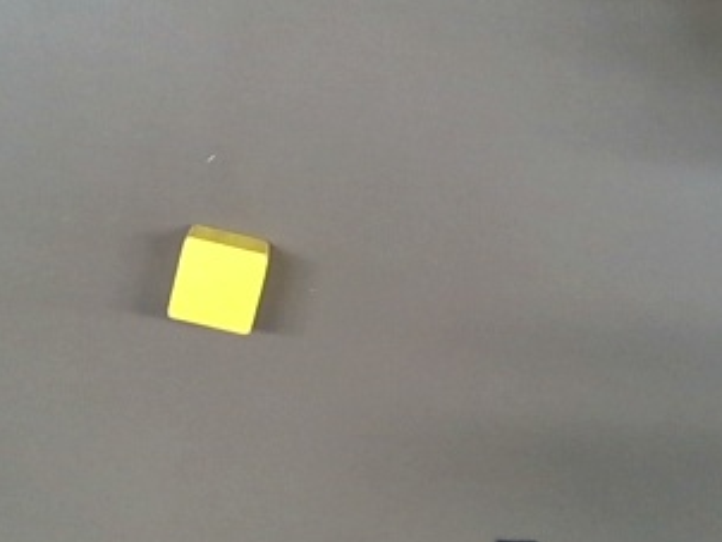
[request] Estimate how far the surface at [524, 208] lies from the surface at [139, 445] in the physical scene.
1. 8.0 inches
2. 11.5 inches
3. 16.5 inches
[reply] 2. 11.5 inches
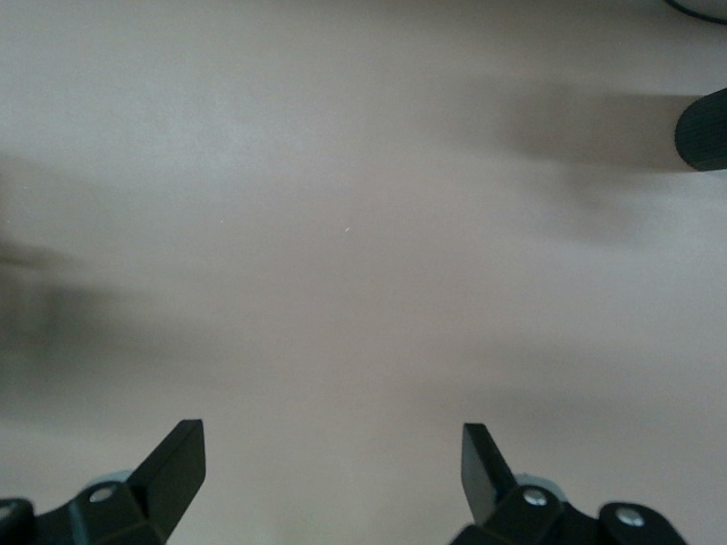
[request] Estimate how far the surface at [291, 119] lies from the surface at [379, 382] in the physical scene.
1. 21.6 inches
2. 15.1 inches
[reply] 2. 15.1 inches
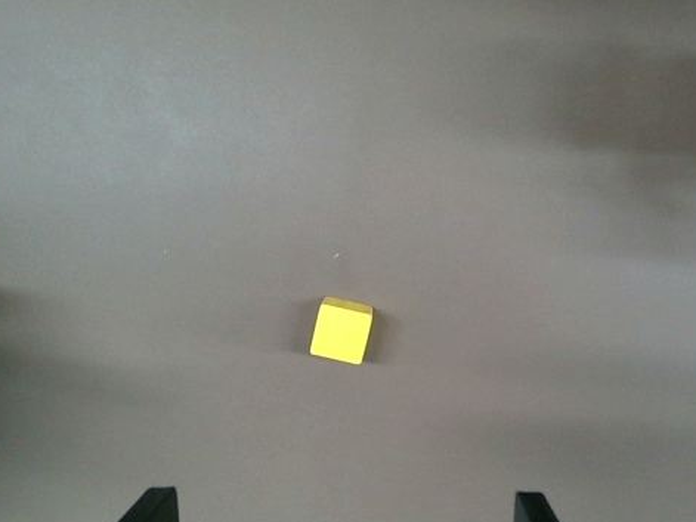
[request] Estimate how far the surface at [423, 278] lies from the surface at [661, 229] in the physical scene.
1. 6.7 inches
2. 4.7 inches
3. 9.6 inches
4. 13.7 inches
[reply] 3. 9.6 inches
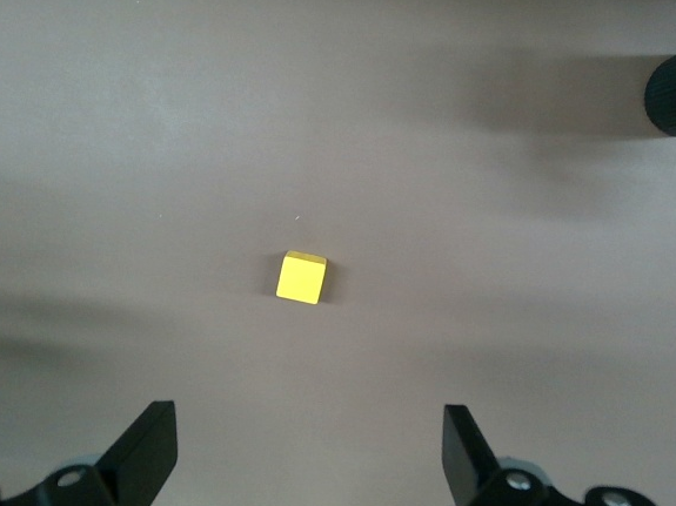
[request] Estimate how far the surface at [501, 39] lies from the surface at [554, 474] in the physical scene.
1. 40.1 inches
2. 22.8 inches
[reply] 2. 22.8 inches
